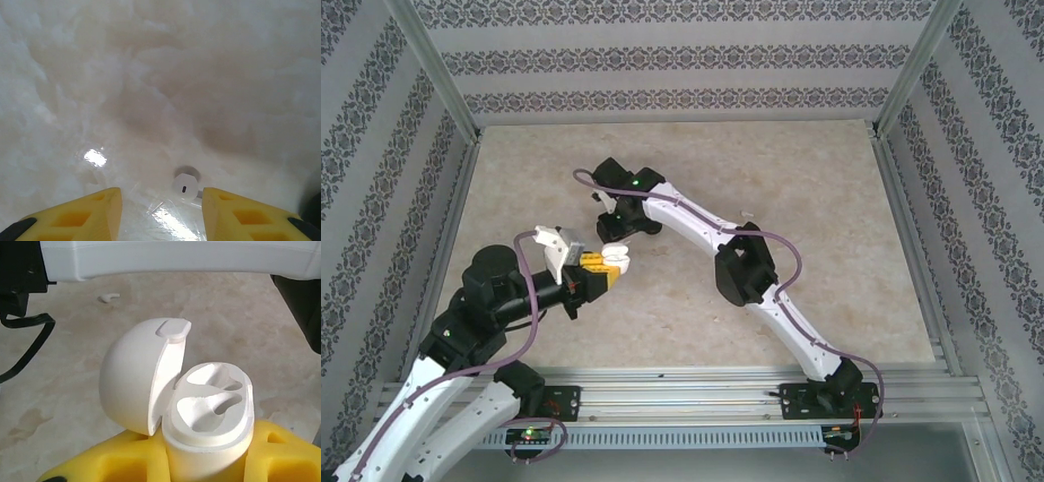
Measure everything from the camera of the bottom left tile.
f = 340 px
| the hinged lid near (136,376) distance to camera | 3 in |
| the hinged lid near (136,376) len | 1 in |
